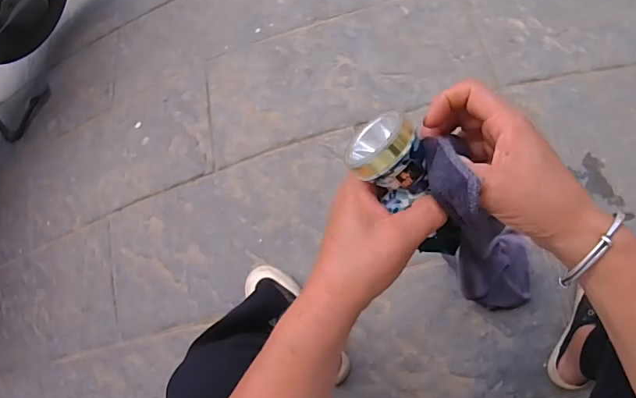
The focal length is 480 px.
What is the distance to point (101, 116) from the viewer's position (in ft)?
3.784

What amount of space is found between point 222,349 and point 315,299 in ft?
0.543

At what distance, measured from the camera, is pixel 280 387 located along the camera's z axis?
29.9 cm

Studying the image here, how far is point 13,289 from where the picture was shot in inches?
43.06

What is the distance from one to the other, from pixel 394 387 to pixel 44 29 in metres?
1.298

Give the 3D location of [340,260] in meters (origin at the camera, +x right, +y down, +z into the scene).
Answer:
(0.014, 0.038, 0.293)

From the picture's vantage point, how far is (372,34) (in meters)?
0.985

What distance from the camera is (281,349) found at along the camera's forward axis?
11.90 inches

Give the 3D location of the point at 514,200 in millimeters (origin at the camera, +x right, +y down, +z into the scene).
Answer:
(111, -2, 259)

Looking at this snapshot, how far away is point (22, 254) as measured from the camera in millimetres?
1106

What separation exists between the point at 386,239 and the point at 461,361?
54.5cm

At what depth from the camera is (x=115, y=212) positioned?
3.418ft

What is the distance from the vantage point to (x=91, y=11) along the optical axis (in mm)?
1331

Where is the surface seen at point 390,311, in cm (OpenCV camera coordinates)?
(12.2, 19.1, 79.7)

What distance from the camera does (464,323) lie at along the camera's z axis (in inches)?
29.82
